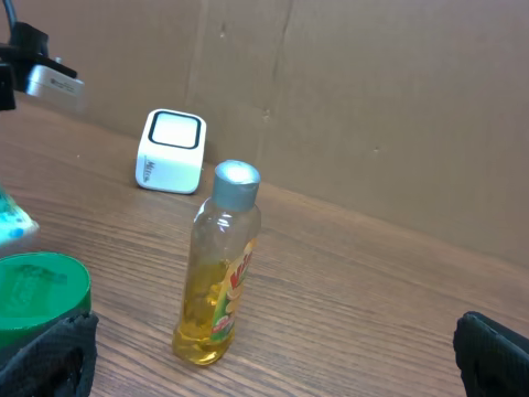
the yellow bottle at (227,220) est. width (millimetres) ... 41
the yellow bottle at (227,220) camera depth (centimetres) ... 24.0
